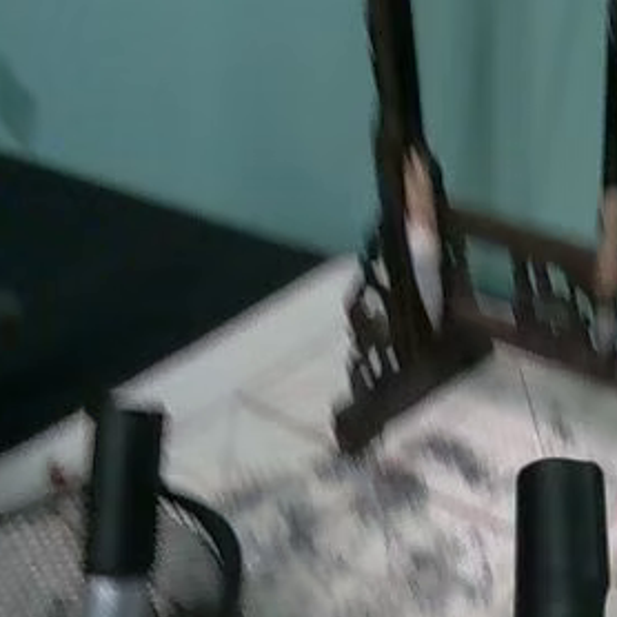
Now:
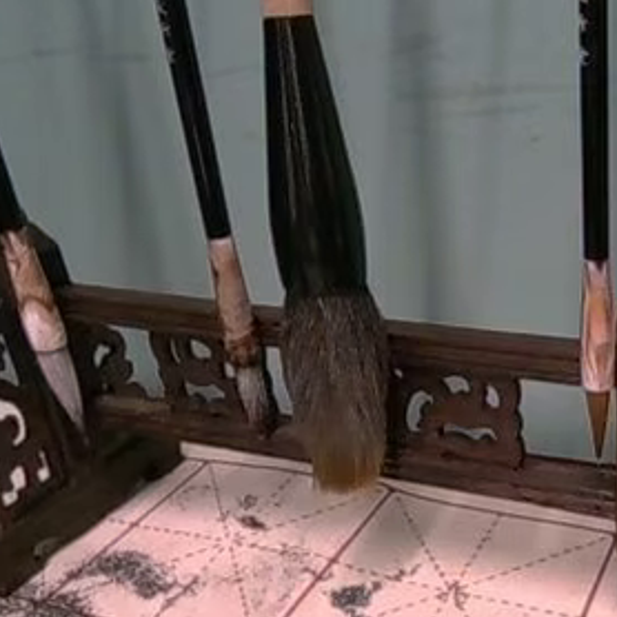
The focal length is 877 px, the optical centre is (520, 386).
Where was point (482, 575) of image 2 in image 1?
out of view
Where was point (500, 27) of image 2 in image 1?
out of view
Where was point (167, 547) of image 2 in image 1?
[487, 439]
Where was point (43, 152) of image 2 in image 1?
hidden
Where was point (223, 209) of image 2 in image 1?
out of view
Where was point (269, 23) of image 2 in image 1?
out of view
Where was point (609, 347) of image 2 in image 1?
out of view
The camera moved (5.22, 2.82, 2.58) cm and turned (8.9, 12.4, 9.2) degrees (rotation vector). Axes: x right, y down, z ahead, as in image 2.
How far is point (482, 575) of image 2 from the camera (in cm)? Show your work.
In image 1: out of view, so can't triangulate
Depth by eye: about 32.5 cm
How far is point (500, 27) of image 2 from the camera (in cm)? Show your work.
In image 1: out of view, so can't triangulate
Depth by eye: about 32.6 cm
